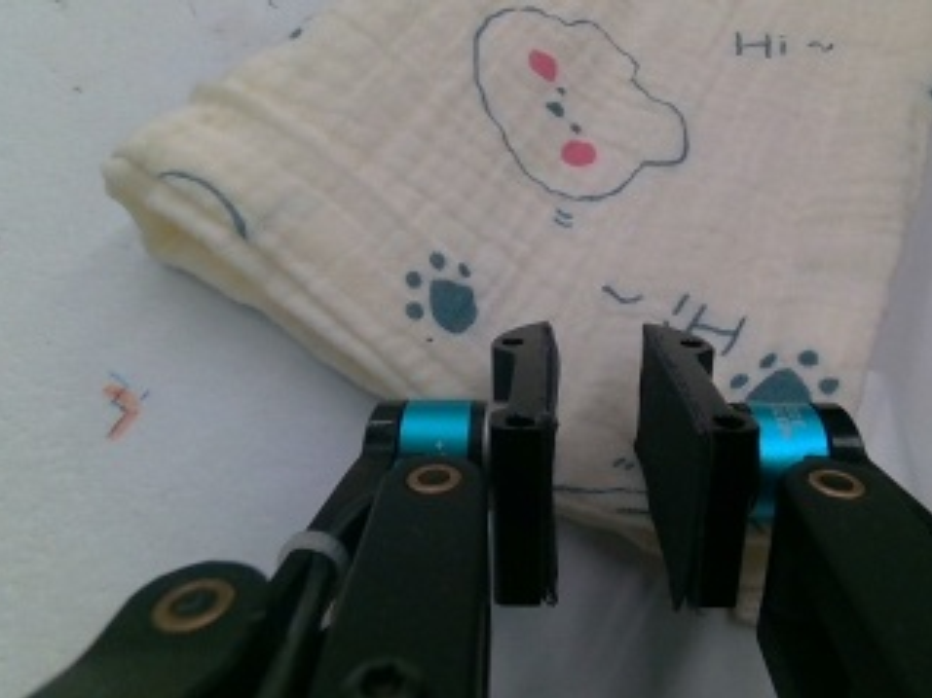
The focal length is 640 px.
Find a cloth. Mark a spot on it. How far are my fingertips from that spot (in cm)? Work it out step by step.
Where the fingertips would meet: at (589, 392), depth ≈ 11.4 cm
Cloth: at (471, 167), depth ≈ 13.6 cm
Ahead = object depth - fingertip depth = 13.6 - 11.4 = 2.2 cm
Right of the fingertips ≈ -2.3 cm
Down from the fingertips ≈ -4.7 cm
Straight-line distance = √(ahead² + right² + down²) = √(2.2² + (-2.3)² + (-4.7)²) = 5.7 cm
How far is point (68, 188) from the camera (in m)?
0.140
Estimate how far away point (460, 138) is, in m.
0.137
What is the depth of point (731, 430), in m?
0.071
